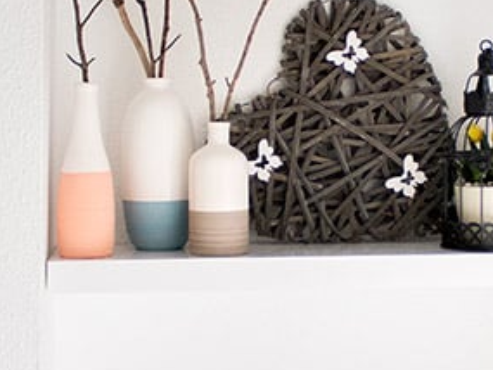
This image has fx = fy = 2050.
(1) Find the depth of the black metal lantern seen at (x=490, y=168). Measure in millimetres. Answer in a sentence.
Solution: The depth of the black metal lantern seen at (x=490, y=168) is 2430 millimetres.
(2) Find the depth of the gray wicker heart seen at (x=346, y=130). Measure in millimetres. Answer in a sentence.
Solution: The depth of the gray wicker heart seen at (x=346, y=130) is 2539 millimetres.
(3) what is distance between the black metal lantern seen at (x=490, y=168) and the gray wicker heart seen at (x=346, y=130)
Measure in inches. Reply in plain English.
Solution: Straight-line distance, the black metal lantern seen at (x=490, y=168) to the gray wicker heart seen at (x=346, y=130): 8.2 inches.
